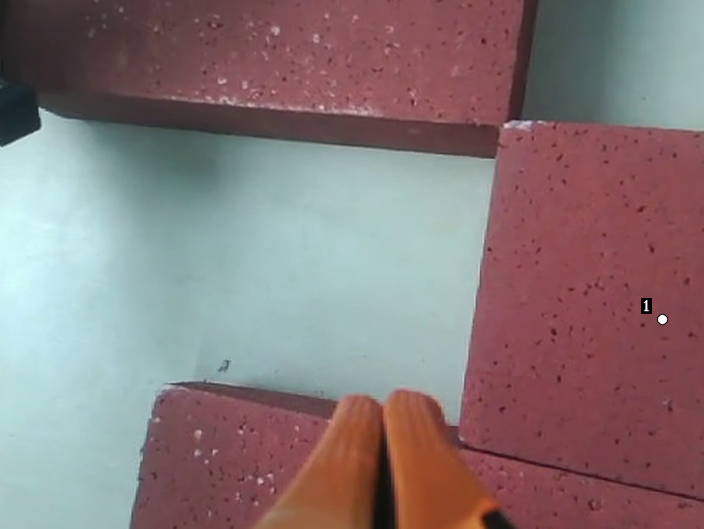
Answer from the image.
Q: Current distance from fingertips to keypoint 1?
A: approx 147 millimetres
